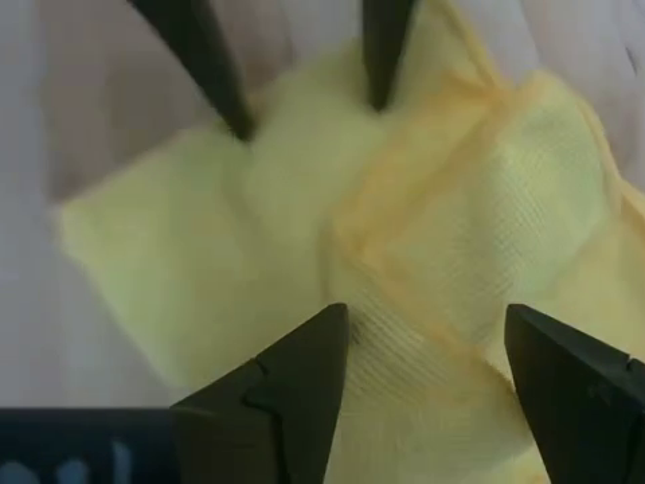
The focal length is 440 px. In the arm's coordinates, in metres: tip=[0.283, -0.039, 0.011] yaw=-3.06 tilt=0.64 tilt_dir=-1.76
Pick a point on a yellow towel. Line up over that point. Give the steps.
Yellow towel: at (436, 210)
Where the gripper would land: (419, 321)
Gap right in the picture ≈ 0.006 m
Gap up in the picture ≈ 0.032 m
Picture right, in the arm's axes = (cos(yaw), sin(yaw)) = (cos(-3.06), sin(-3.06)) = (-0.997, -0.082)
Picture up, in the arm's axes = (-sin(yaw), cos(yaw)) = (0.082, -0.997)
Move = gap right · picture right + gap up · picture up = 0.006 · (-0.997, -0.082) + 0.032 · (0.082, -0.997) = (-0.003, -0.032) m
Goal = tip + move = (0.283, -0.039) + (-0.003, -0.032) = (0.280, -0.071) m
Distance to move = √((-0.003)² + (-0.032)²) = 0.032 m
Lined up already (within 0.02 m)? 0.032 ≥ 0.02, so no
